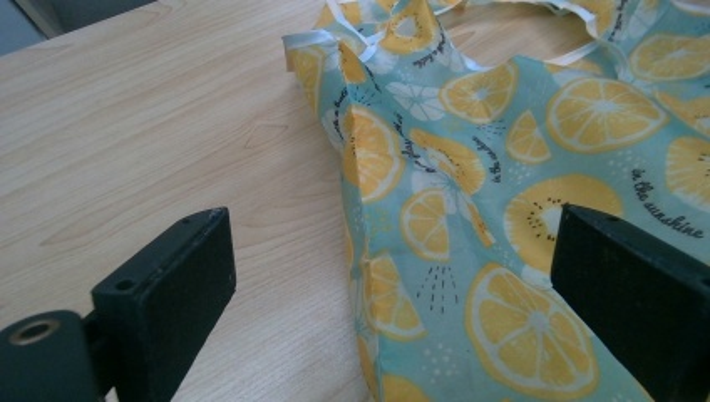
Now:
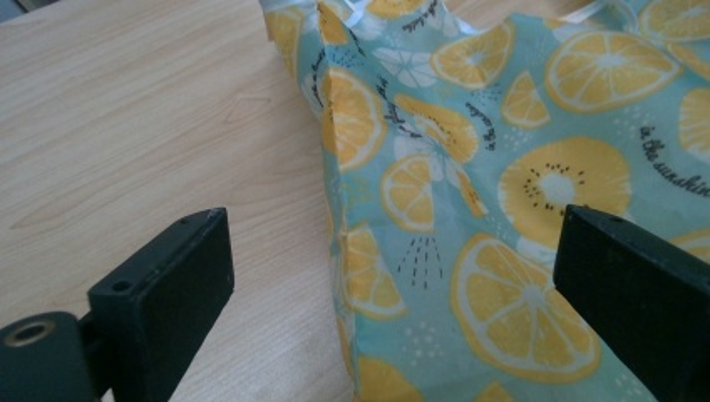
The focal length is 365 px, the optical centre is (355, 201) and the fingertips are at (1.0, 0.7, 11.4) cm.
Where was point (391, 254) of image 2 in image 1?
[410, 281]
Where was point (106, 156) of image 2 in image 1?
[131, 177]
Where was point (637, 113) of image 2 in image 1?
[629, 156]
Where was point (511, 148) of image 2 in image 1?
[515, 181]
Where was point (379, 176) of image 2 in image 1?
[398, 208]
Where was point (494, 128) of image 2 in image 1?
[499, 161]
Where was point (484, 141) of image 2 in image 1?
[490, 173]
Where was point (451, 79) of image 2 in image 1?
[458, 113]
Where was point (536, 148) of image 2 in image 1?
[538, 182]
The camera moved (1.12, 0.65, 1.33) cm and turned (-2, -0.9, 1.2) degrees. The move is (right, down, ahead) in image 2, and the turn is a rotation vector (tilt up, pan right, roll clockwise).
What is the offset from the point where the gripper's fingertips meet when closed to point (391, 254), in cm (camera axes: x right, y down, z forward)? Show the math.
Match in image 1: (410, 281)
Lens distortion: small
Corrected for the turn = (410, 281) rotated by (2, 0.9, -1.2) degrees = (417, 267)
Parallax in x = 417 − 391 = 26 px
Pixels from centre = 417 − 355 = 62 px
Depth = (focal length × move right − pixels from centre × move ahead) ÷ parallax = (365 × 1.12 − 62 × 1.33) ÷ 26 = (408.8 − 82.46) ÷ 26 = 326.34 ÷ 26 = 12.6 cm
Right of the camera = (x − centre x) × depth ÷ focal length = (391 − 355) × 12.6 ÷ 365 = 1.2 cm
Down from the camera = (y − centre y) × depth ÷ focal length = (254 − 201) × 12.6 ÷ 365 = 1.8 cm
Offset = (right, down, depth) − fingertips = (1.2, 1.8, 12.6) − (1.0, 0.7, 11.4) = (0.2, 1.1, 1.2) cm
Would closing now pinch that exact spot? maybe
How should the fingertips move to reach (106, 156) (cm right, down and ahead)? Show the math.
Match in image 1: (131, 177)
Lens distortion: small
Corrected for the turn = (131, 177) rotated by (2, 0.9, -1.2) degrees = (138, 169)
Parallax in x = 138 − 106 = 32 px
Pixels from centre = 138 − 355 = -217 px
Depth = (focal length × move right − pixels from centre × move ahead) ÷ parallax = (365 × 1.12 − (-217) × 1.33) ÷ 32 = (408.8 − (-288.61)) ÷ 32 = 697.41 ÷ 32 = 21.8 cm
Right of the camera ≈ -15.1 cm
Down from the camera ≈ -2.7 cm
Offset = (right, down, depth) − fingertips = (-15.1, -2.7, 21.8) − (1.0, 0.7, 11.4) = (-16.1, -3.4, 10.4) cm
Would closing now pinch that exact spot? no
